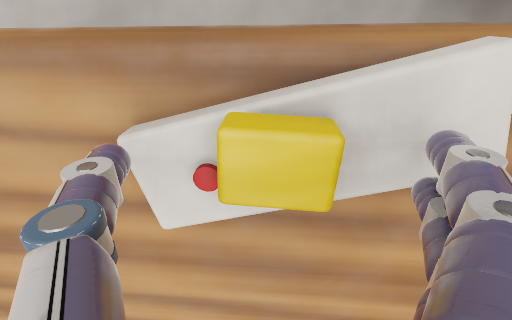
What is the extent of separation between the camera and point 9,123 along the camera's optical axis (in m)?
0.176

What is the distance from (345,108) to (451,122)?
5.2 cm

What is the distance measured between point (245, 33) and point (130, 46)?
0.064 m

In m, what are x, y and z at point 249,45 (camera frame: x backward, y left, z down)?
(-0.148, 0.003, -0.061)

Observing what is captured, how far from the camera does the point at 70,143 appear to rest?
0.589 feet

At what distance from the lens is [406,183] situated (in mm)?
151

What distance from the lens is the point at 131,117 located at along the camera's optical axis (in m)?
0.168

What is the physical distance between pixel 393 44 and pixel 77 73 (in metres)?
0.175

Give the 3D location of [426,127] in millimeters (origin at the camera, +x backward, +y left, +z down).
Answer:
(-136, -84, -16)

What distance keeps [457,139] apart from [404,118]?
1.31 inches

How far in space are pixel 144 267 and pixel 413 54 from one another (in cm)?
24.1

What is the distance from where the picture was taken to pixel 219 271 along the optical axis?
0.735ft

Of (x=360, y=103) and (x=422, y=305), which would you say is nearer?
(x=422, y=305)

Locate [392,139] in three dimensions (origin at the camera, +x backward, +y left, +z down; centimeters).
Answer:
(-14.0, -6.9, -1.0)

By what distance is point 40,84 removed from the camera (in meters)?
0.163

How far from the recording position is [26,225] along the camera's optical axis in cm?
7.6

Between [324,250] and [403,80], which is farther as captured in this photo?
[324,250]

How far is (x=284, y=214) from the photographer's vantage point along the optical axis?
7.61 inches

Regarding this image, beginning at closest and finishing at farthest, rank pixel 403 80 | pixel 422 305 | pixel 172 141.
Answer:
pixel 422 305 → pixel 403 80 → pixel 172 141

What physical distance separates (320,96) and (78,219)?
0.109 m

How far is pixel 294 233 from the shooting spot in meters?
0.201

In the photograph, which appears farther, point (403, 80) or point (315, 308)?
point (315, 308)

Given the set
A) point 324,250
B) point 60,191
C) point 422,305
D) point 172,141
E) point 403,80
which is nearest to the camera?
point 422,305
